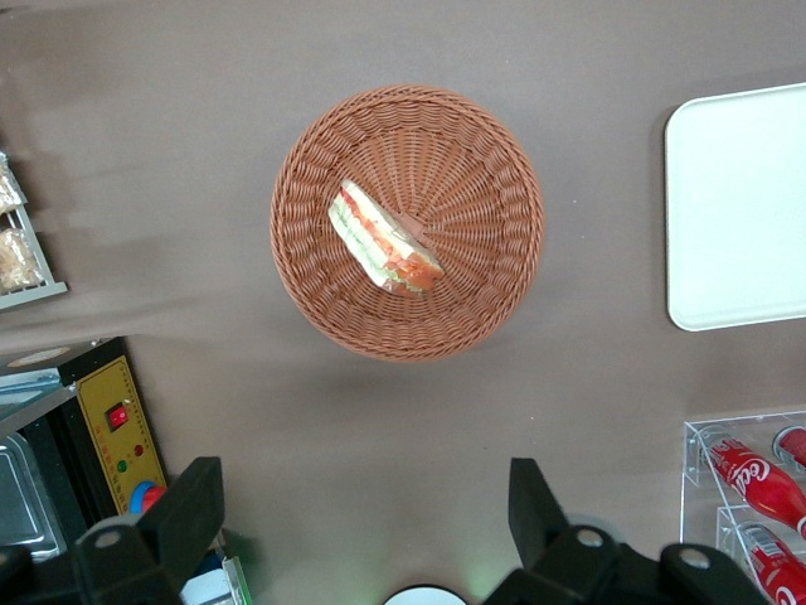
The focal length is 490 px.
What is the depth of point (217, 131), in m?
0.555
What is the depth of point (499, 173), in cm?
53.2
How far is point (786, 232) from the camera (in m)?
0.565
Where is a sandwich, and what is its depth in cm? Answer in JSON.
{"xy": [382, 241], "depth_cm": 47.1}
